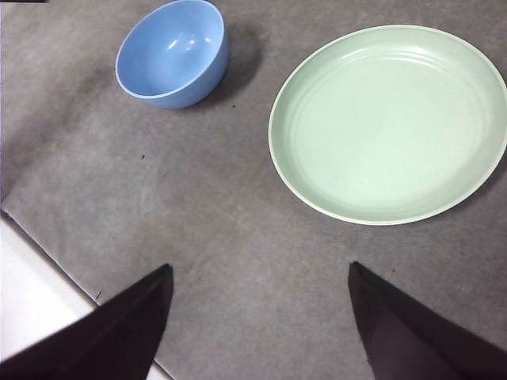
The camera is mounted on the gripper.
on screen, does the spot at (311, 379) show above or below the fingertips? below
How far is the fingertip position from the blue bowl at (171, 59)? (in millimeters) about 401 mm
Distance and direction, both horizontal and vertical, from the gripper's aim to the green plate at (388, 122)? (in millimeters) right: 120 mm, then up: 9 mm
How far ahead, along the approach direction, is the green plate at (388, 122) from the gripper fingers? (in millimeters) about 232 mm
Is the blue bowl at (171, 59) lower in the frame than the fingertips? no
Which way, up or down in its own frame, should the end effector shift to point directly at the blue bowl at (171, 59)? up
